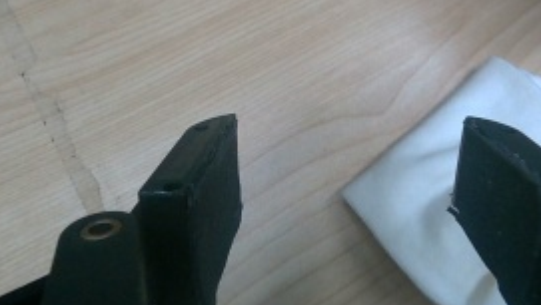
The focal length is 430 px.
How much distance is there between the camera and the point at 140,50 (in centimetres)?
21.3

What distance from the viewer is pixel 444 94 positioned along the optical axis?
0.18 metres

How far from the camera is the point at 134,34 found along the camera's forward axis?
8.54 inches

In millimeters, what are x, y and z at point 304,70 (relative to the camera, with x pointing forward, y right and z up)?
(196, 16, 37)

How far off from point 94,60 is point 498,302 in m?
0.20

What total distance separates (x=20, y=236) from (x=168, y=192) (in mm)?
140

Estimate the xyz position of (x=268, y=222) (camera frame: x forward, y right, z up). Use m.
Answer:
(0.171, 0.000, -0.027)

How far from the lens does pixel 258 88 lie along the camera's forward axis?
0.20 metres

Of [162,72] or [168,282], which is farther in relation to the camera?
[162,72]

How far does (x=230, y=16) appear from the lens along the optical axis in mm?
214

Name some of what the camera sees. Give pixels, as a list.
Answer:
- cloth (446, 196)

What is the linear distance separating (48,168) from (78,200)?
0.072ft

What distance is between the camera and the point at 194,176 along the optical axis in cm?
7.9

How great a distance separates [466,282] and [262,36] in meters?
0.14

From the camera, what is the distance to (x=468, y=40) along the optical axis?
0.19 metres

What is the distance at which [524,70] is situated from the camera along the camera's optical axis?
0.16m

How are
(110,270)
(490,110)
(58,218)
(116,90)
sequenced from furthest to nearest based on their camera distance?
(116,90) → (58,218) → (490,110) → (110,270)

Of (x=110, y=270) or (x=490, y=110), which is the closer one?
(x=110, y=270)
